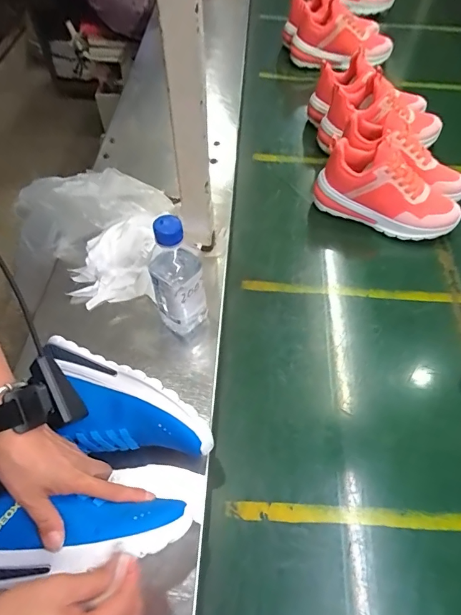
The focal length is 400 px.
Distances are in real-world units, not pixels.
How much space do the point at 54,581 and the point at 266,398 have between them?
322 millimetres

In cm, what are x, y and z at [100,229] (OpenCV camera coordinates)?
(-18.9, -10.1, 62.2)

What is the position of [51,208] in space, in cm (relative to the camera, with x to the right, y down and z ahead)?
(-26.7, -13.5, 64.6)

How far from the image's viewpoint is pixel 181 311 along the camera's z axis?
0.524 meters

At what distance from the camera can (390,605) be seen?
1.183 ft

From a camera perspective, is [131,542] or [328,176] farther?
[328,176]

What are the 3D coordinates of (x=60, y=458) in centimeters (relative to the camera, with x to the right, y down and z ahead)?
(-15.0, 13.8, 33.5)

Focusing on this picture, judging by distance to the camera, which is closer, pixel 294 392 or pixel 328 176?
pixel 294 392

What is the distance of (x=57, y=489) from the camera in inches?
12.92

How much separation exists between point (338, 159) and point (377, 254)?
183mm

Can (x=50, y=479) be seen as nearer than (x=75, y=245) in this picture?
Yes

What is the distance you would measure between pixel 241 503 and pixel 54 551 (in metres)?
0.204

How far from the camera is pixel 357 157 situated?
0.743 m

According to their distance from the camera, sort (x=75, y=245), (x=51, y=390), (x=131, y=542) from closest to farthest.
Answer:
(x=131, y=542) < (x=51, y=390) < (x=75, y=245)

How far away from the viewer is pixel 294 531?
1.328 ft

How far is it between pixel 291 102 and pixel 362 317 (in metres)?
0.690

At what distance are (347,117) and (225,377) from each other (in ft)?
1.776

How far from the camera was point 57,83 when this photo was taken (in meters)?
2.190

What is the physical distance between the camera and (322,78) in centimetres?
90.6

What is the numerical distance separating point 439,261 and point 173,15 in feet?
1.745

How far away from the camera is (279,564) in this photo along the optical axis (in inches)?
15.16

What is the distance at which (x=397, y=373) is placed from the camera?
1.829 ft

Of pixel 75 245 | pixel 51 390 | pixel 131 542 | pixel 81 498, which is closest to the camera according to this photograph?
pixel 131 542
